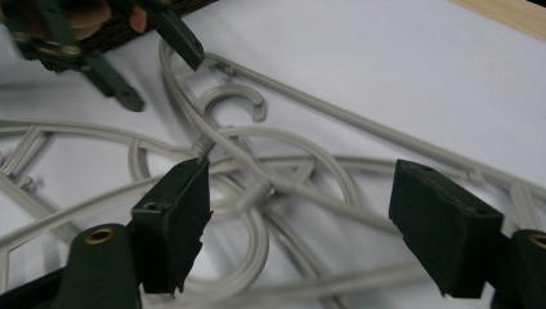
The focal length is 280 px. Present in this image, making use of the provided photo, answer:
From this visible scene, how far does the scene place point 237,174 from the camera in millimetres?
229

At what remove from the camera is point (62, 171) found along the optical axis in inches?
9.74

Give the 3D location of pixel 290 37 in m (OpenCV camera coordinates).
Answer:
(0.020, -0.132, 0.317)

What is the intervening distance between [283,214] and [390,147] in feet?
0.342

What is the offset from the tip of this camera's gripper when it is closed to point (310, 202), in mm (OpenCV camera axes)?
(20, 30, 98)

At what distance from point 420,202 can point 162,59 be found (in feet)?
1.018

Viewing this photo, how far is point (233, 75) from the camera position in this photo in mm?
293

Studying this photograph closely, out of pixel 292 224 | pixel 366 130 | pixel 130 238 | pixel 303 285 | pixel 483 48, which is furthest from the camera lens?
pixel 483 48

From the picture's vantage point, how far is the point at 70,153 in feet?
0.846

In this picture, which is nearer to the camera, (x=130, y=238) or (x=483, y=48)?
(x=130, y=238)

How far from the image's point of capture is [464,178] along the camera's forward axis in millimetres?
210

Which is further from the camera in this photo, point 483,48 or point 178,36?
point 483,48

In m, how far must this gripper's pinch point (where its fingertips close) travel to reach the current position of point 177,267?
0.056

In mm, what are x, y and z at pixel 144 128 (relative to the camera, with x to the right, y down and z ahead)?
(-122, -25, 266)

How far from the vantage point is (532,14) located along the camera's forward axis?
0.323 m

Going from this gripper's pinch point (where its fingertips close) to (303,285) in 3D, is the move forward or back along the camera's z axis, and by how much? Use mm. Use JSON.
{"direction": "forward", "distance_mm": 68}

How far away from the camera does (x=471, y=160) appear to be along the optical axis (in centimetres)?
21.6

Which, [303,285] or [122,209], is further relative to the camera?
[122,209]

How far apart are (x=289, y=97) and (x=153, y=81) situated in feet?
0.486

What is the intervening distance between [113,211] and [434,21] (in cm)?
37.2

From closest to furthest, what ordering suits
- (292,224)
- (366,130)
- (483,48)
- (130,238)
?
(130,238), (292,224), (366,130), (483,48)

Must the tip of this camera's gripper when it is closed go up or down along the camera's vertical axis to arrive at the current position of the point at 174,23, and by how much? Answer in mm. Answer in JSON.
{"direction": "up", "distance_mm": 97}

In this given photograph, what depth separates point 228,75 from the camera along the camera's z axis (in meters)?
0.294

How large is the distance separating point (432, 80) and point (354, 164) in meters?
0.122

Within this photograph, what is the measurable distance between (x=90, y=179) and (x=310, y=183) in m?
0.188

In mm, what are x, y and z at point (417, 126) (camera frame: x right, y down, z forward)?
(124, -23, 238)

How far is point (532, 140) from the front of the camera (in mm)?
220
